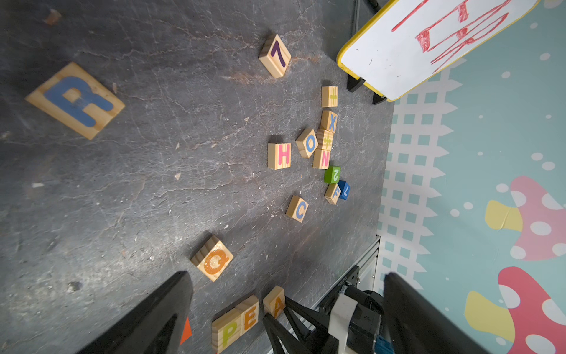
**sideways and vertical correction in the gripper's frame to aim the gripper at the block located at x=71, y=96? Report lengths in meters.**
left 0.121 m / up 0.073 m

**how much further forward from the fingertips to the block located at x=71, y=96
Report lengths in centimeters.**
approximately 5.6 cm

